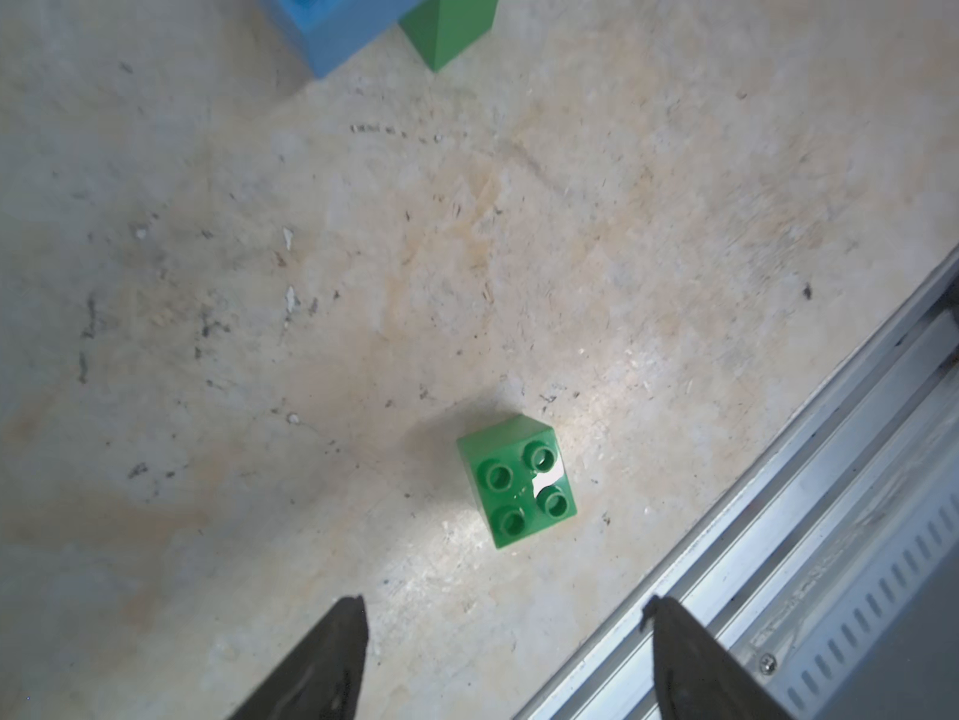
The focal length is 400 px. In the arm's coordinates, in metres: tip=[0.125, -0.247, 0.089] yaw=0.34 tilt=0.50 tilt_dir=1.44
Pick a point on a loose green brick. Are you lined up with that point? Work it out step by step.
Loose green brick: pixel (516, 483)
Spot straight below the gripper: (450, 502)
Error right in the image ≈ 0.017 m
Error up in the image ≈ 0.016 m
Image right, in the arm's axes = (cos(yaw), sin(yaw)) = (cos(0.34), sin(0.34)) = (0.943, 0.333)
Image up, in the arm's axes = (-sin(yaw), cos(yaw)) = (-0.333, 0.943)
Move = error right · image right + error up · image up = 0.017 · (0.943, 0.333) + 0.016 · (-0.333, 0.943) = (0.011, 0.021) m
Target = tip + move = (0.125, -0.247) + (0.011, 0.021) = (0.136, -0.226) m
Length of the move = √(0.011² + 0.021²) = 0.024 m
Lined up (within 0.02 m)? 0.024 ≥ 0.02, so no
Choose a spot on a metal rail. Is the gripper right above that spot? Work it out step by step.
Metal rail: pixel (840, 498)
Spot straight below the gripper: (450, 502)
Error right in the image ≈ 0.212 m
Error up in the image ≈ -0.016 m
Image right, in the arm's axes = (cos(yaw), sin(yaw)) = (cos(0.34), sin(0.34)) = (0.943, 0.333)
Image up, in the arm's axes = (-sin(yaw), cos(yaw)) = (-0.333, 0.943)
Move = error right · image right + error up · image up = 0.212 · (0.943, 0.333) + (-0.016) · (-0.333, 0.943) = (0.205, 0.056) m
Target = tip + move = (0.125, -0.247) + (0.205, 0.056) = (0.330, -0.191) m
Length of the move = √(0.205² + 0.056²) = 0.213 m
Lined up (within 0.02 m)? 0.213 ≥ 0.02, so no
